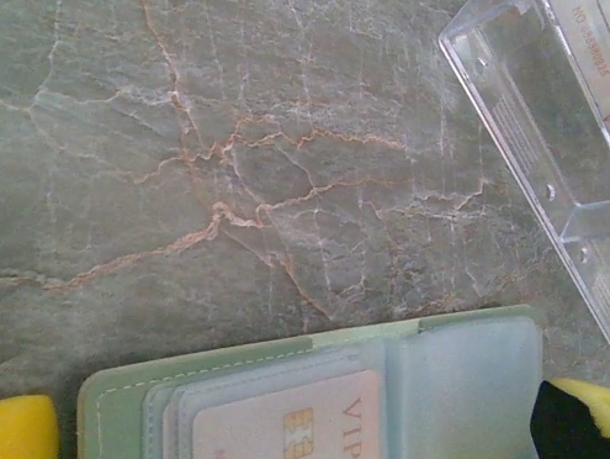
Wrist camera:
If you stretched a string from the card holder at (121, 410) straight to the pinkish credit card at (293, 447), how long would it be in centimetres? approximately 4.4 centimeters
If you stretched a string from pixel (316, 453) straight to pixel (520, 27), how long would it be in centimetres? approximately 15.9 centimeters
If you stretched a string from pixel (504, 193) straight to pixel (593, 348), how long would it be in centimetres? approximately 9.3 centimeters
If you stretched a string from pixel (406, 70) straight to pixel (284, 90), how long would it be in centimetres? approximately 5.0 centimeters
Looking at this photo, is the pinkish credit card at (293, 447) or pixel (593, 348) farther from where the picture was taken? pixel (593, 348)
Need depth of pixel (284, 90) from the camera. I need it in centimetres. approximately 13.1 centimeters
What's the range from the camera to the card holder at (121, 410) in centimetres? approximately 9.5 centimeters
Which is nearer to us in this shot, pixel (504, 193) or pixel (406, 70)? pixel (406, 70)
